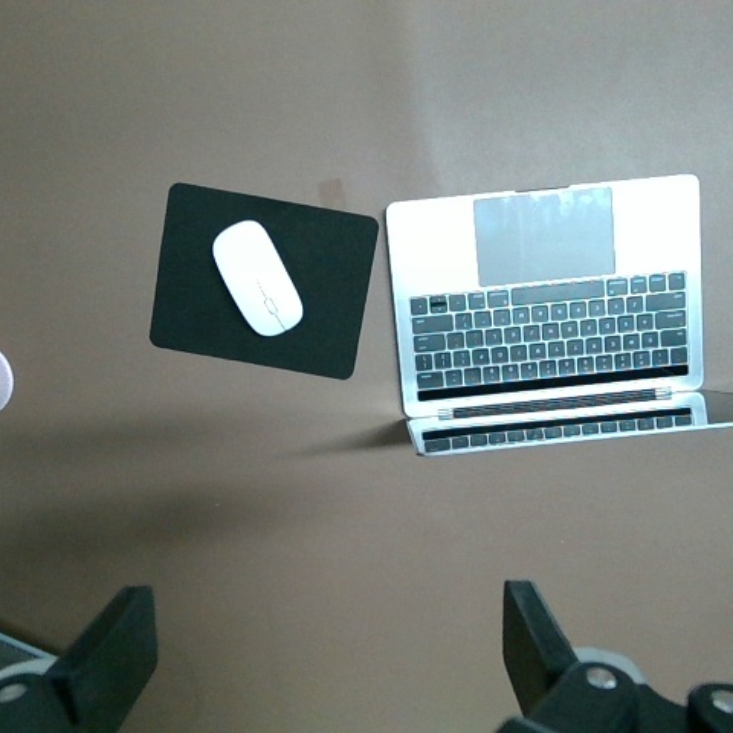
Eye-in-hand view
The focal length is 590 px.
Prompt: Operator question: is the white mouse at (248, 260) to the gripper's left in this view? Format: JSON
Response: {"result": true}

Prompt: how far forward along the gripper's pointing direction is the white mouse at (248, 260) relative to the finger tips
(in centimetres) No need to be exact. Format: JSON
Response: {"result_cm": 41}

